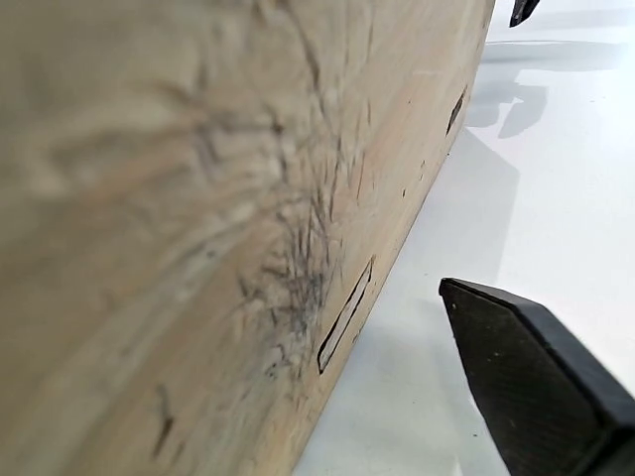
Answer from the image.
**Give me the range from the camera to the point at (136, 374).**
4.0 centimetres

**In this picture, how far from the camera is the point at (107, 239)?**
3.3 centimetres

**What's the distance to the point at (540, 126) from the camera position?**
19.9 centimetres

